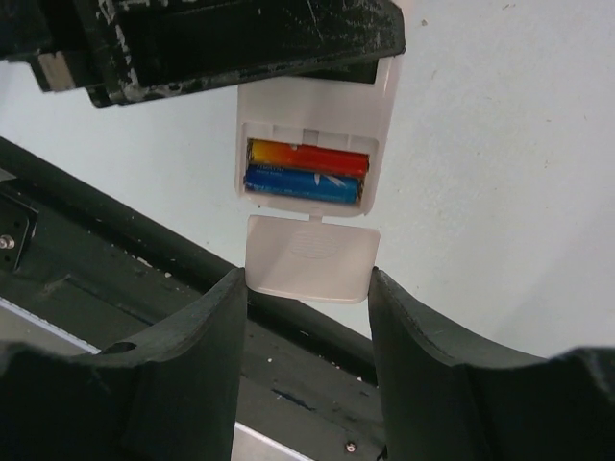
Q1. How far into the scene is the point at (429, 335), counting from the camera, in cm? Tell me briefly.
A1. 8.1 centimeters from the camera.

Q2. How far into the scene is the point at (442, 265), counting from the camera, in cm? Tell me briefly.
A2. 32.8 centimeters from the camera.

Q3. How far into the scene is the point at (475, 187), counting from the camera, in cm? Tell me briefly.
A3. 30.5 centimeters from the camera.

